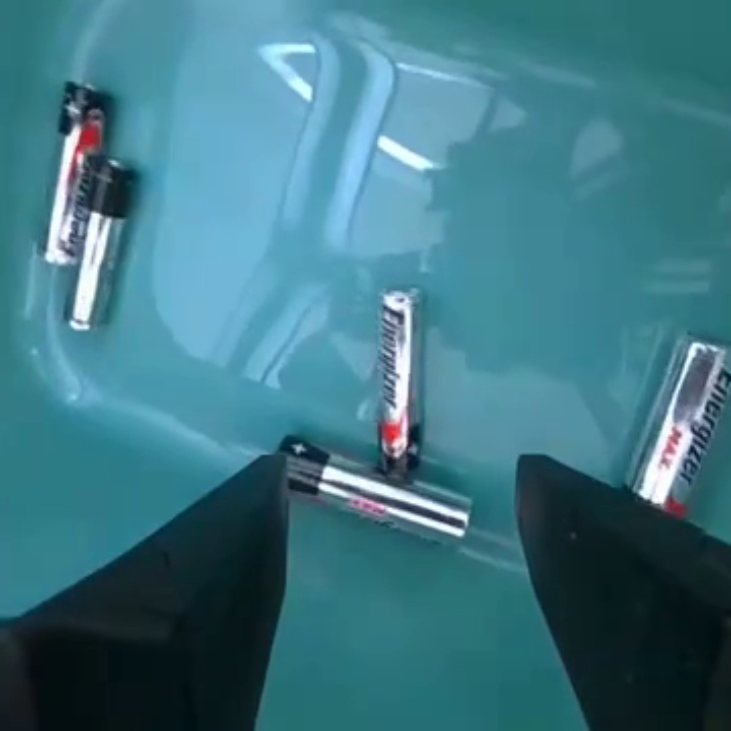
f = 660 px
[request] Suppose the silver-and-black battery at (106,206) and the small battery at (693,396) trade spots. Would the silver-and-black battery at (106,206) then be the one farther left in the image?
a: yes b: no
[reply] b
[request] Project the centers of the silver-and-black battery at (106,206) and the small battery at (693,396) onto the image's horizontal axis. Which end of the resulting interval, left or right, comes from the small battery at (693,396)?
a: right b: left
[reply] a
